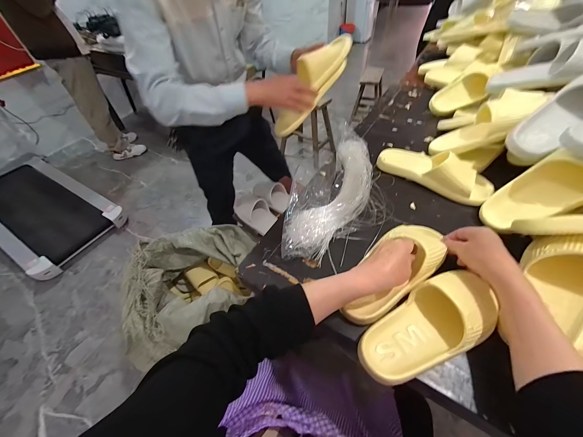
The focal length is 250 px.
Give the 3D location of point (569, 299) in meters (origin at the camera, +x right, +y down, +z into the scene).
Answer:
(0.408, 0.119, 0.362)

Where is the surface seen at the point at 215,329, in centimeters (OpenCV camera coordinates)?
(-9.5, 14.0, 31.1)

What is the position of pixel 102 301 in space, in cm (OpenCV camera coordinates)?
(-107.5, 47.0, 140.5)

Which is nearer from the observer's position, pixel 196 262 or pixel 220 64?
pixel 220 64

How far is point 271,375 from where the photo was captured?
2.021 feet

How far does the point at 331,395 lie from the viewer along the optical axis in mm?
771

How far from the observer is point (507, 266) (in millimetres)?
334

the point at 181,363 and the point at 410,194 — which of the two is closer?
the point at 181,363

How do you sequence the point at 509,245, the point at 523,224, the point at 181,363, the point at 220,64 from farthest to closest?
the point at 220,64 → the point at 509,245 → the point at 523,224 → the point at 181,363

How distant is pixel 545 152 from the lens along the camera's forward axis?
1.549ft

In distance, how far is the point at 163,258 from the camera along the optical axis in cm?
97.6

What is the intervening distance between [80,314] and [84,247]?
23.46 inches

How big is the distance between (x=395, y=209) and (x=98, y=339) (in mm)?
1595

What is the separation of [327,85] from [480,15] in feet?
2.41

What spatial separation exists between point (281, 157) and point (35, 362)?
1671 mm

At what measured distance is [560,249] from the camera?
372 millimetres

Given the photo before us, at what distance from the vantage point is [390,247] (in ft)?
1.24

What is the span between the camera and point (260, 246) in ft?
1.66

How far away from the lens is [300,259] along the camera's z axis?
18.78 inches

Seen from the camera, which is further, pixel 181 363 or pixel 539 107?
pixel 539 107

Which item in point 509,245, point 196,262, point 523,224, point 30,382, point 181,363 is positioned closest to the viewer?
point 181,363

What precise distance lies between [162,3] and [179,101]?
0.22 m

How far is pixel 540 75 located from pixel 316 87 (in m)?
0.58
